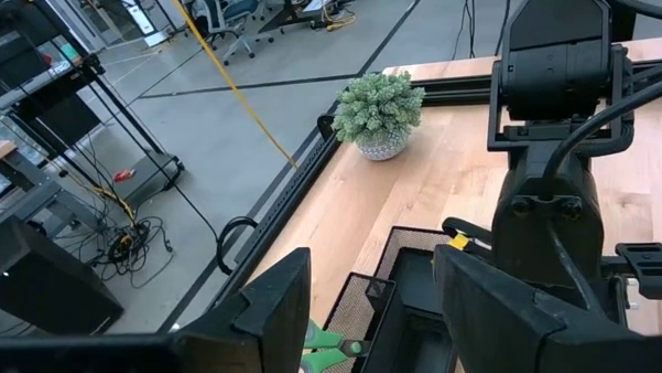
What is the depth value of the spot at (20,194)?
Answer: 7.4 ft.
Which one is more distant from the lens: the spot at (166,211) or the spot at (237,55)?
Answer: The spot at (237,55).
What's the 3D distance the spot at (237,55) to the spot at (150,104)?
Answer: 4.2 ft.
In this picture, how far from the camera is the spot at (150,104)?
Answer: 15.0 ft.
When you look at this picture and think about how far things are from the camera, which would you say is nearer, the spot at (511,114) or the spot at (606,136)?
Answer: The spot at (606,136).
